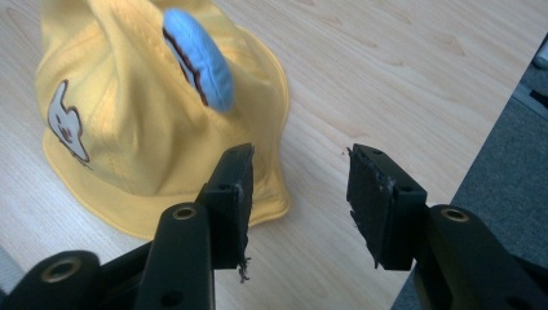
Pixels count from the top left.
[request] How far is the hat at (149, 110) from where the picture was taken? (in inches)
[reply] Its depth is about 5.2 inches.
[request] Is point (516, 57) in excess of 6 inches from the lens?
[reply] yes
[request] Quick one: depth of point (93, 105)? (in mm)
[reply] The depth is 134 millimetres.
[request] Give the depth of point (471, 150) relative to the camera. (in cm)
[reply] Depth: 26.5 centimetres.
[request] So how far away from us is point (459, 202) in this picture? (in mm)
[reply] It's 902 millimetres away.
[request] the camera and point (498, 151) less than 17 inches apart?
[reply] no
